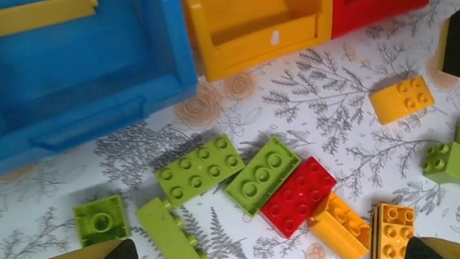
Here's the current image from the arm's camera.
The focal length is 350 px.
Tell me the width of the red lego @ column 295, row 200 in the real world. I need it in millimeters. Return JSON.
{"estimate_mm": 34}
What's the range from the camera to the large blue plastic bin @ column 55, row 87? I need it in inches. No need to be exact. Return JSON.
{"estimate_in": 11}
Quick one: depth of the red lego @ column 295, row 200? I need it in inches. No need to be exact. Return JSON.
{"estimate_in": 11}
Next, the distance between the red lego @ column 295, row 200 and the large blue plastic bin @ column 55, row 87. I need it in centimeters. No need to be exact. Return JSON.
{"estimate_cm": 21}
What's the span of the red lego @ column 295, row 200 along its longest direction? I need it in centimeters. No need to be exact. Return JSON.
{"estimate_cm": 6}
